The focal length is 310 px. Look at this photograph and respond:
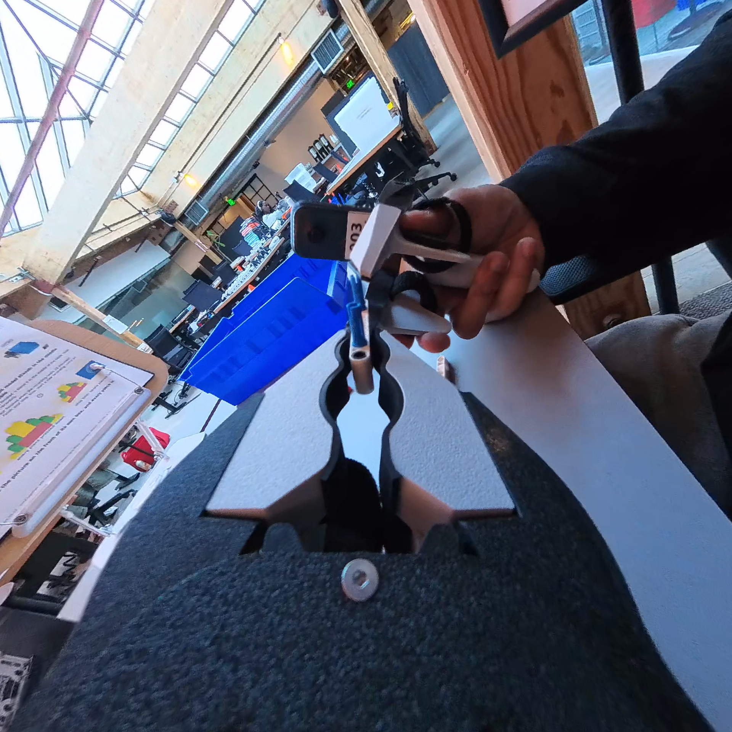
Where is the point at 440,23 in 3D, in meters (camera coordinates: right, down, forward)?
(0.124, -0.574, 0.515)

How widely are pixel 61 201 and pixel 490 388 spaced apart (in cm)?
711.1

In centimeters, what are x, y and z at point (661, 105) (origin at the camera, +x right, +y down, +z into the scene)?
(20.9, -18.4, 21.7)

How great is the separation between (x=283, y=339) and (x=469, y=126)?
2.124 feet

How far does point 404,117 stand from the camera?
2.70 metres

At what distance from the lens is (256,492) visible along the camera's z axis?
67 mm

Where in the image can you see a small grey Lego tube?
(362, 370)

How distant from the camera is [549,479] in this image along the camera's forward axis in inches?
2.77

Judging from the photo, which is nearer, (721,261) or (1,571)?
(721,261)

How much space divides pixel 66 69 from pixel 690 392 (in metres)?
6.48

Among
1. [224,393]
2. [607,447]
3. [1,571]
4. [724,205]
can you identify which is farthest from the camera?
[224,393]

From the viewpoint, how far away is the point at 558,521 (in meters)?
0.06

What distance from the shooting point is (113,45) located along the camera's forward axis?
443.3 cm

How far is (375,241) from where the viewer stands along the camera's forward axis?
5.59 inches

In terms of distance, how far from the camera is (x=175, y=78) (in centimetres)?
382.7

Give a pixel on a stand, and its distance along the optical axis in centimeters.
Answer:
[59, 416], 43.4 centimeters

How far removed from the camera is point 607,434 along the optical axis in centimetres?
15.3

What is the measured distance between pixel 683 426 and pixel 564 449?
0.541ft

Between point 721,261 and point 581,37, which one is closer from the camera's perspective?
point 721,261
